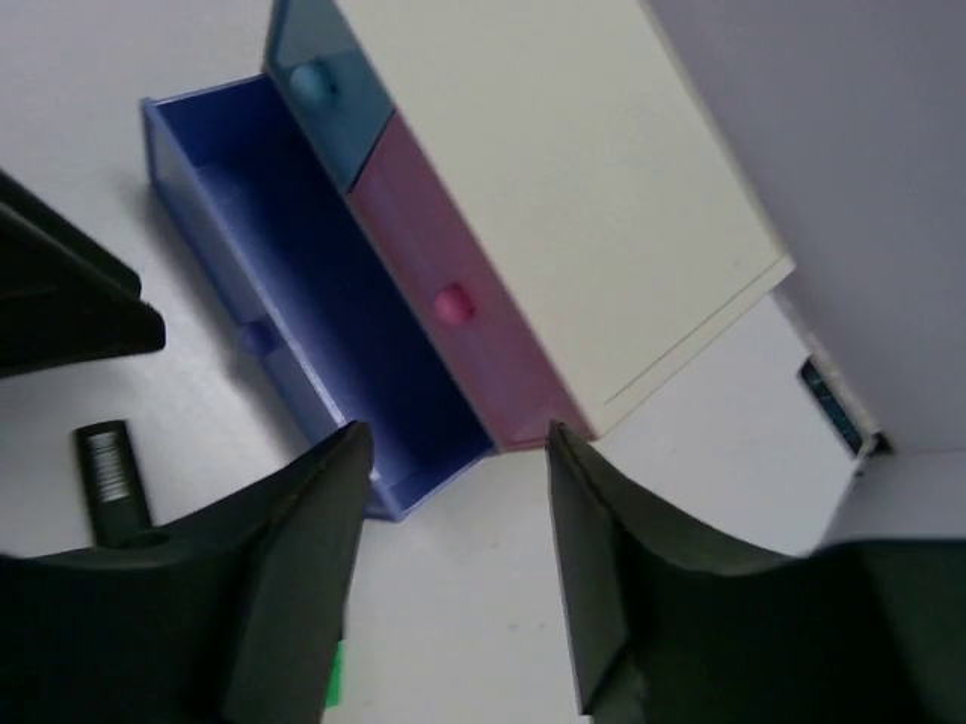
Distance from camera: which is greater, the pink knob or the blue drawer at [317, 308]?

The blue drawer is farther.

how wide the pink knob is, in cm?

Around 1.7 cm, I'd say.

